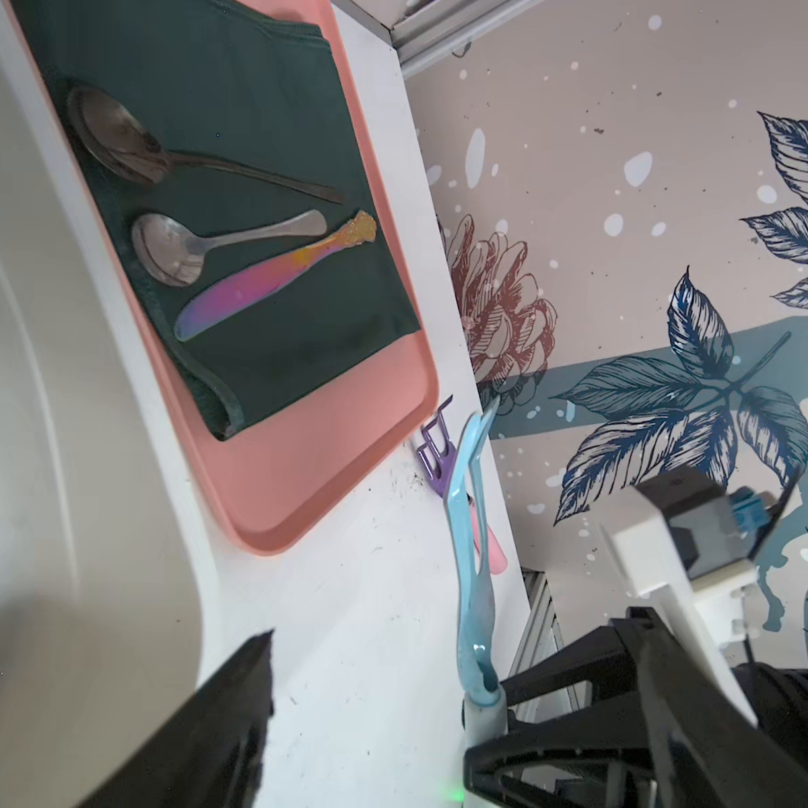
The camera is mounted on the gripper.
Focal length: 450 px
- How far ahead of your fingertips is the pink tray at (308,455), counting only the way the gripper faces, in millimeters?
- 202 mm
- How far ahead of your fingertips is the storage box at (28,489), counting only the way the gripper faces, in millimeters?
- 75 mm
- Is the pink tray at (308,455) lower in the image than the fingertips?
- no
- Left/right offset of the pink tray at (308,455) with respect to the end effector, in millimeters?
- left 104 mm
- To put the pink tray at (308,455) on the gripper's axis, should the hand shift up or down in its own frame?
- down
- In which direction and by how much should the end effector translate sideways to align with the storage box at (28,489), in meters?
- left 0.161 m
